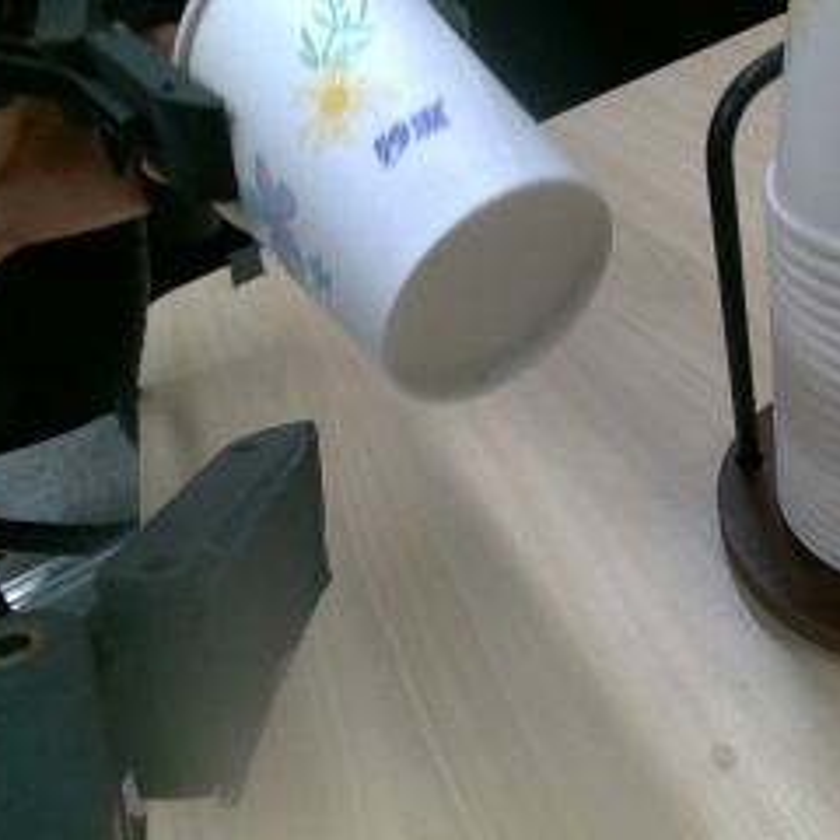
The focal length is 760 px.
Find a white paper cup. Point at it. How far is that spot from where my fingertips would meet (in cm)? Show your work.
Where the fingertips would meet: pixel (583, 463), depth ≈ 11.2 cm
White paper cup: pixel (425, 211), depth ≈ 12.6 cm
Forward = object depth - fingertip depth = 12.6 - 11.2 = 1.4 cm
Right of the fingertips ≈ -2.5 cm
Down from the fingertips ≈ -4.1 cm
Straight-line distance = √(forward² + right² + down²) = √(1.4² + (-2.5)² + (-4.1)²) = 5.0 cm
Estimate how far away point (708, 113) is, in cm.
45.6
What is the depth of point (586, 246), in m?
0.147
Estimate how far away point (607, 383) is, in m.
0.304
